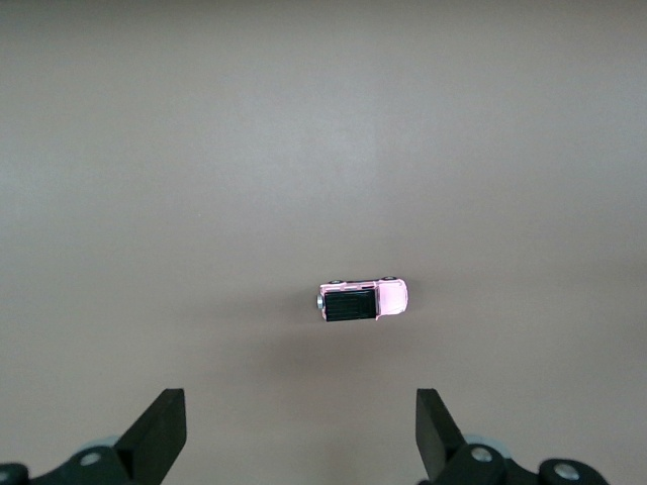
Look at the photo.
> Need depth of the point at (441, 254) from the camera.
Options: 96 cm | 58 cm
58 cm
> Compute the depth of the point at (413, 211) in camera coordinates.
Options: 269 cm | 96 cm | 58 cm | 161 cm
58 cm
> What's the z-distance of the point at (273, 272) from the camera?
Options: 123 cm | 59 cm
59 cm
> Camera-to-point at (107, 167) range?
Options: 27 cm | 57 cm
57 cm
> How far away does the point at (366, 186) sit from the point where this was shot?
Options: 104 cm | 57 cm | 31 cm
57 cm
